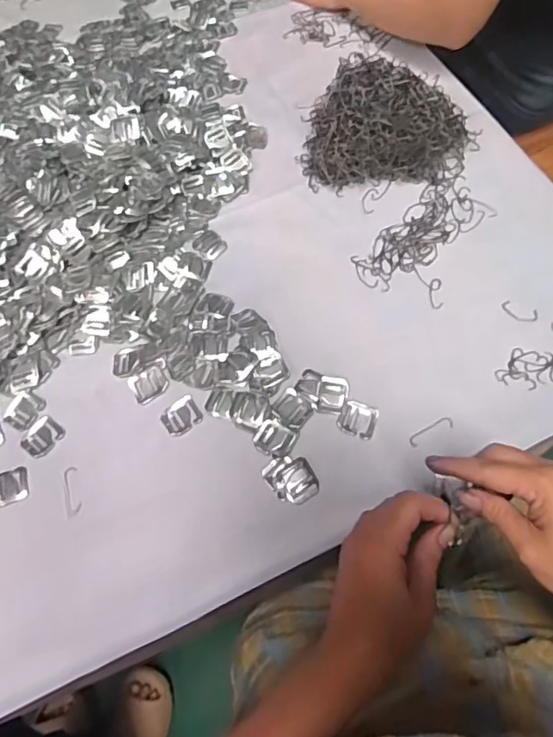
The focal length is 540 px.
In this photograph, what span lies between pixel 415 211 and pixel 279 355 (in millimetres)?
238

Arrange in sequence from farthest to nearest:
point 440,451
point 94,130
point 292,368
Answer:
point 94,130 → point 292,368 → point 440,451

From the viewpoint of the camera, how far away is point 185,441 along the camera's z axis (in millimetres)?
540

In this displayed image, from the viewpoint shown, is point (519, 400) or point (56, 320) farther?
point (56, 320)

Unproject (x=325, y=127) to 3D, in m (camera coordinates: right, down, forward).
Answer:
(0.057, -0.281, 0.589)

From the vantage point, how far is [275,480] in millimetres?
508

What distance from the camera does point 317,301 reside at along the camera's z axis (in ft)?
1.89

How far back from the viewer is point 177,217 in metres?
0.64

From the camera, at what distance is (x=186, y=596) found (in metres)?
0.49

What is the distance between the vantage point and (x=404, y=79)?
532 millimetres

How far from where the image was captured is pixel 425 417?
1.679 feet

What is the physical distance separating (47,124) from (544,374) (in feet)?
2.03

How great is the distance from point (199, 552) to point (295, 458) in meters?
0.11

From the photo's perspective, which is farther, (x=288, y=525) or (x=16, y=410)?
(x=16, y=410)

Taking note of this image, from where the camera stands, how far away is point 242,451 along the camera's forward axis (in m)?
0.52

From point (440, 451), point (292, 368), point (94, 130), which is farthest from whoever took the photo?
point (94, 130)

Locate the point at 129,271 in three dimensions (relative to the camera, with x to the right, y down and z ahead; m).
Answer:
(-0.161, -0.112, 0.604)

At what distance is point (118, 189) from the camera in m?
0.61

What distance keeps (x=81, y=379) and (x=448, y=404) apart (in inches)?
14.51

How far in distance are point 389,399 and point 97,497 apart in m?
0.28

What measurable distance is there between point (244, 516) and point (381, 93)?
0.44 meters

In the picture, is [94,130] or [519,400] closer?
[519,400]

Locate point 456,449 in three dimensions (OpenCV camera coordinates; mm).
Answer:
(164, 70, 495)
